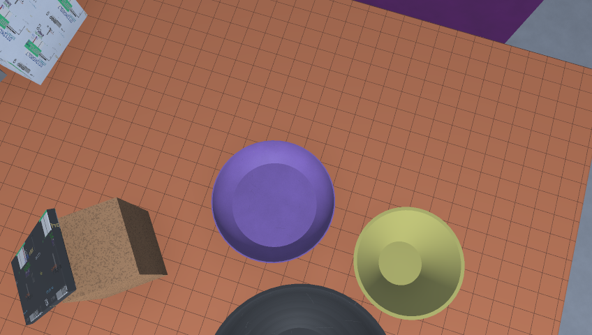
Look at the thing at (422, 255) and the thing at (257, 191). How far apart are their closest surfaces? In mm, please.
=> Approx. 28 mm
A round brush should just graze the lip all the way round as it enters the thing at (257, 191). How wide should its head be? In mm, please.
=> Approx. 113 mm
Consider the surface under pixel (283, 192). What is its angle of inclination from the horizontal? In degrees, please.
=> Approx. 0°
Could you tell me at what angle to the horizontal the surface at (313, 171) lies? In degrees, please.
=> Approx. 50°
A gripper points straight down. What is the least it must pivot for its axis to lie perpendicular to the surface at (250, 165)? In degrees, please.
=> Approx. 41°
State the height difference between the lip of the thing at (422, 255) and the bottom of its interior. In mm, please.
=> Approx. 37 mm
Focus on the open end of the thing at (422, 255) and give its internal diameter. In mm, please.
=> Approx. 92 mm
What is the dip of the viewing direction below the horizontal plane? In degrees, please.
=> Approx. 77°
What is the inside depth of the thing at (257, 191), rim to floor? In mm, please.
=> Approx. 27 mm
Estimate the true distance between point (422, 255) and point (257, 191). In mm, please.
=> Approx. 171 mm
